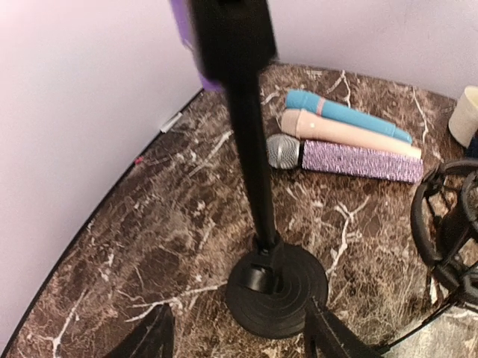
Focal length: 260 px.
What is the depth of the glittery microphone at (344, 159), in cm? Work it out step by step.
Physical size ~ 3.9 cm
Edge pixels: (343, 173), (346, 145)
Apparent size = sqrt((346 - 343)**2 + (173 - 145)**2) = 28 px
Distance = focal length * physical size / apparent size = 260 * 3.9 / 28 = 36.2 cm
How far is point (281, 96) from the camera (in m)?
0.51
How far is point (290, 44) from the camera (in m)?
0.63
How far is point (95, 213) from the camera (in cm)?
41.8
